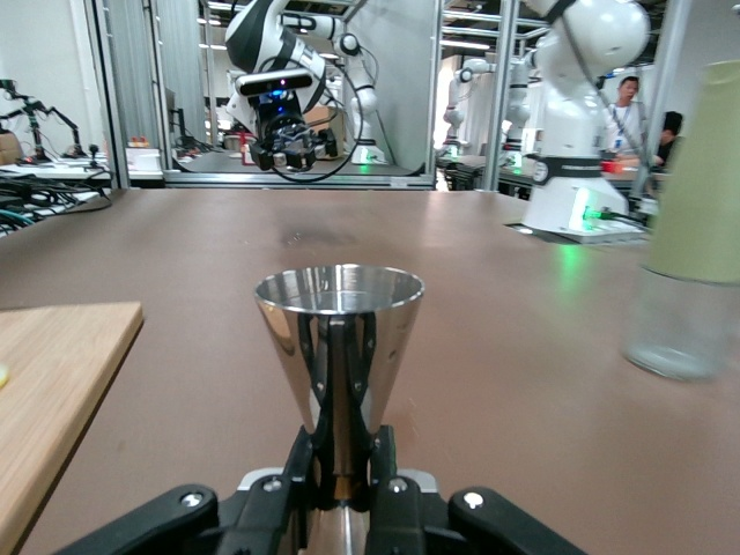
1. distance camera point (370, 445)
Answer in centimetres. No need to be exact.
about 12cm
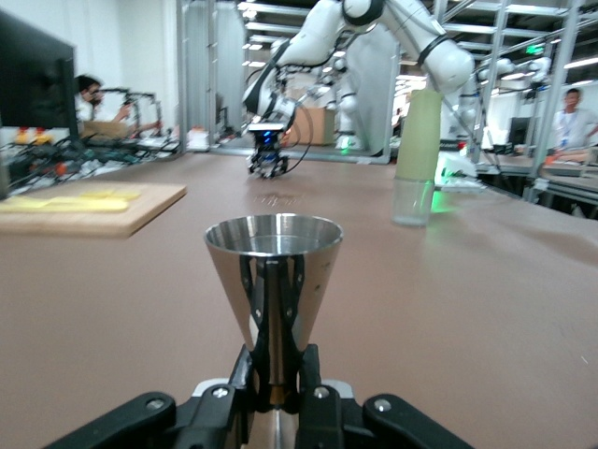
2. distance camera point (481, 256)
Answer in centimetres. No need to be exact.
about 50cm
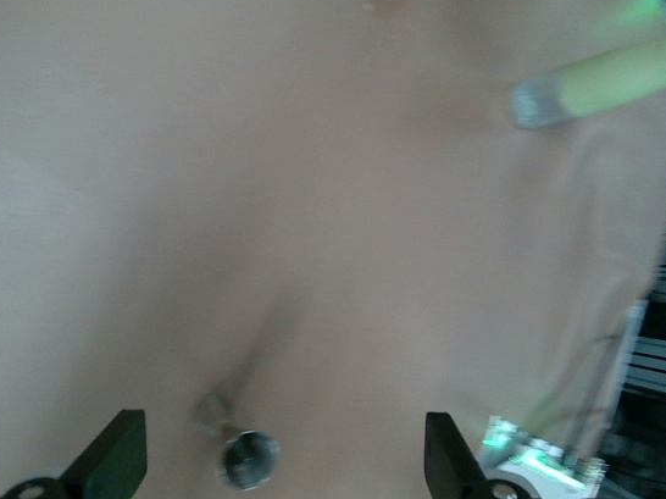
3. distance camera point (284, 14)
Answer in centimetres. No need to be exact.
about 51cm
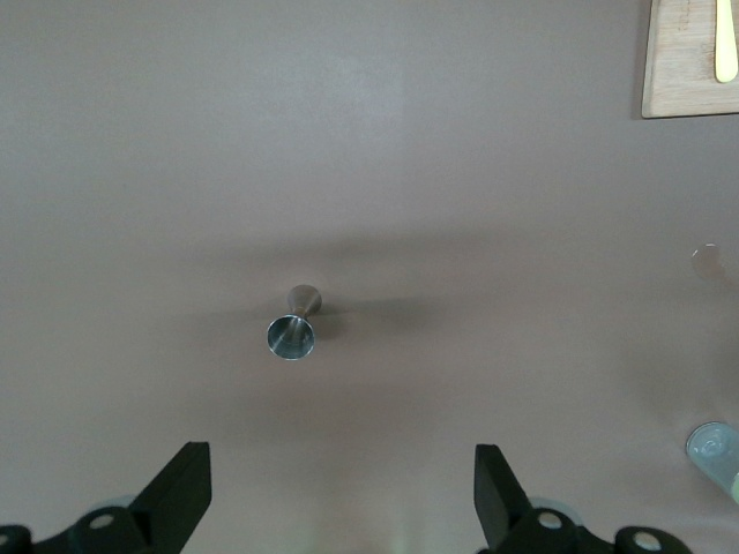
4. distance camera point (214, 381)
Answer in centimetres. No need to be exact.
about 57cm
